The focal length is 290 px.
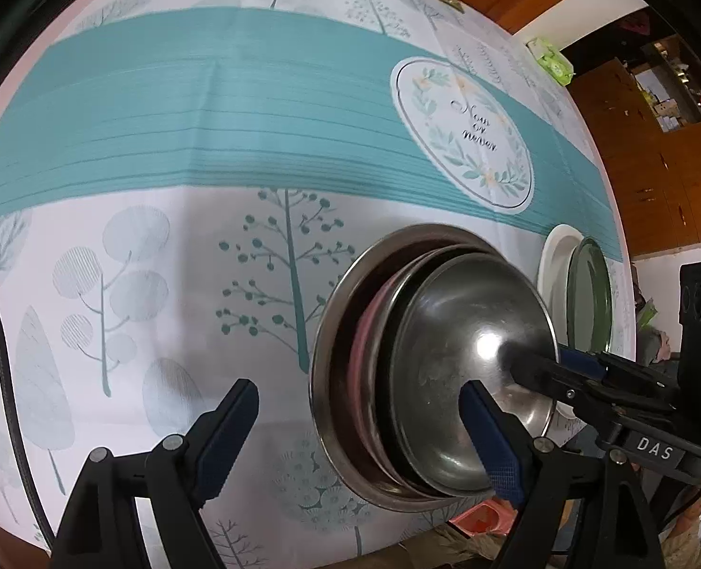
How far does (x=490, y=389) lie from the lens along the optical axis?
0.450 feet

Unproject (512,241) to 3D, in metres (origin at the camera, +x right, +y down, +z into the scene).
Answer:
(0.151, -0.043, 0.242)

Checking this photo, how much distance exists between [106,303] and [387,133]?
219 mm

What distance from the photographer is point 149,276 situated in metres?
0.13

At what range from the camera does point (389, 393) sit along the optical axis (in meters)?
0.09

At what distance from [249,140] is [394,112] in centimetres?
12.3

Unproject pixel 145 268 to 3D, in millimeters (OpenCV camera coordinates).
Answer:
(-108, -11, 127)

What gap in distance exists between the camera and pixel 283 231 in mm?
160

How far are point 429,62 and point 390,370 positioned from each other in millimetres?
331

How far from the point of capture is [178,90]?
14.5 centimetres

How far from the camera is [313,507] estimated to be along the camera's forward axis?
138 millimetres

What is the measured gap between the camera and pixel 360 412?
0.324 ft

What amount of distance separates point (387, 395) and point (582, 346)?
13.07 inches

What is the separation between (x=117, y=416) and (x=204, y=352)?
0.217 ft

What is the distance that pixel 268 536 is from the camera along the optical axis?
123mm

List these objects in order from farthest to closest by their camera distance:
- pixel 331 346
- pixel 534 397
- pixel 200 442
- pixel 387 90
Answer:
pixel 387 90 → pixel 534 397 → pixel 331 346 → pixel 200 442

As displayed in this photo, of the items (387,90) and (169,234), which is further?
(387,90)

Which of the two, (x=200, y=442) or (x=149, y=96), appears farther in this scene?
(x=149, y=96)

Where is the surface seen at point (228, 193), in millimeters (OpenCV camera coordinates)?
(-69, -53, 151)

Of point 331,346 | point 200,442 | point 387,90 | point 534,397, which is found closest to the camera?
point 200,442

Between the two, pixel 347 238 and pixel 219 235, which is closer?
pixel 219 235

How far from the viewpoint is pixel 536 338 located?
0.14m

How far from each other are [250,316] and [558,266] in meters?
0.29
